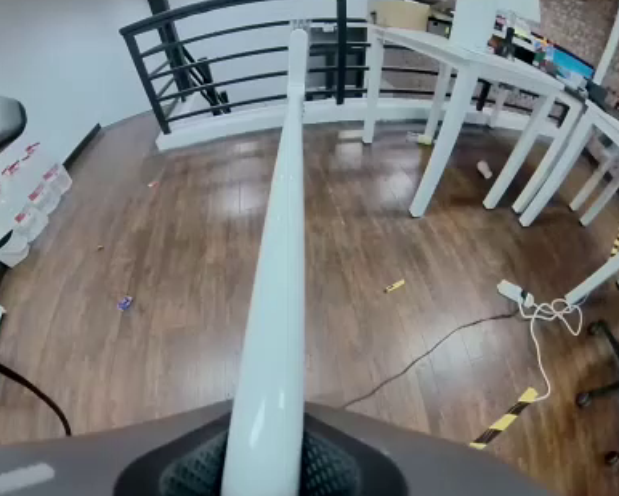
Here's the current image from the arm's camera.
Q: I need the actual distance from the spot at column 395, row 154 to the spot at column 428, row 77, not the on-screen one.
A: 436cm
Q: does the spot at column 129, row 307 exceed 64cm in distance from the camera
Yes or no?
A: yes
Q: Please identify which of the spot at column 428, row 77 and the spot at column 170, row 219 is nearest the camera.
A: the spot at column 170, row 219
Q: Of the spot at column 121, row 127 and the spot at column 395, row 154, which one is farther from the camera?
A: the spot at column 121, row 127
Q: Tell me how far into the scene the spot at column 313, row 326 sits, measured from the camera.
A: 87cm
